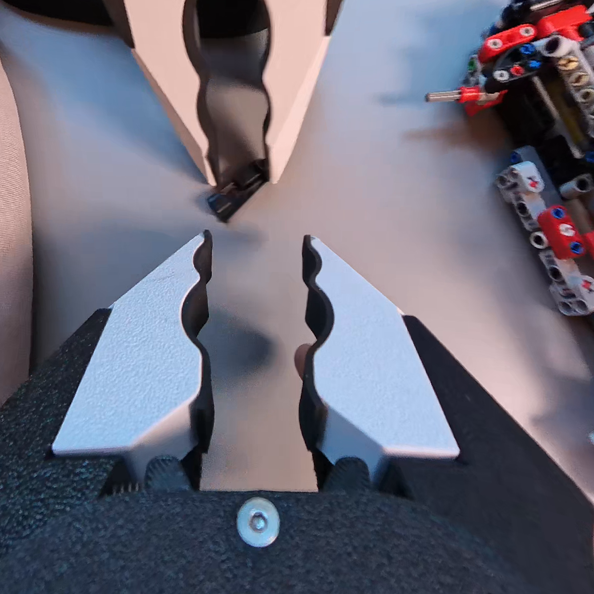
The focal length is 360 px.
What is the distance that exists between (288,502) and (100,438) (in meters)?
0.035

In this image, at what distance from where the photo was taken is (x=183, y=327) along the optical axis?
0.088 meters

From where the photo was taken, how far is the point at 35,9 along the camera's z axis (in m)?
0.171

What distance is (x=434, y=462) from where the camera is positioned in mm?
66

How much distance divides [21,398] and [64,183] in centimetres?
14.1

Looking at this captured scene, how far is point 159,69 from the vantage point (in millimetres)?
124

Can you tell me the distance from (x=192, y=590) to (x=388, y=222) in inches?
6.35

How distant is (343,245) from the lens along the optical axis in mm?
175

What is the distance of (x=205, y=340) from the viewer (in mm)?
164

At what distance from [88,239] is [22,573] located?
0.499ft

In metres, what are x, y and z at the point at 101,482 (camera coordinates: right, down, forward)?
(-0.032, 0.030, 0.057)

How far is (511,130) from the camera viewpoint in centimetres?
18.2

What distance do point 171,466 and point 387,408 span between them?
4.1cm

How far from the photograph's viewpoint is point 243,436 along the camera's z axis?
0.161 meters

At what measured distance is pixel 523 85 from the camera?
169 millimetres

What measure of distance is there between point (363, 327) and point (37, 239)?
16.4cm

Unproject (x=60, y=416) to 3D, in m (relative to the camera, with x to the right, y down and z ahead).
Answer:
(-0.045, 0.022, 0.065)

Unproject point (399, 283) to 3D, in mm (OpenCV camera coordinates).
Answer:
(47, -7, 175)
